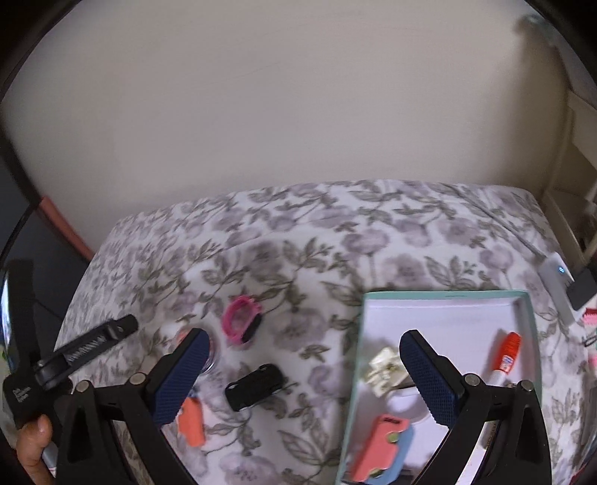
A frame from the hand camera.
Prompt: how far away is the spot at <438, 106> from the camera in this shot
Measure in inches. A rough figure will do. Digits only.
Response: 11

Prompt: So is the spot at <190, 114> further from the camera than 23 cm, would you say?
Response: yes

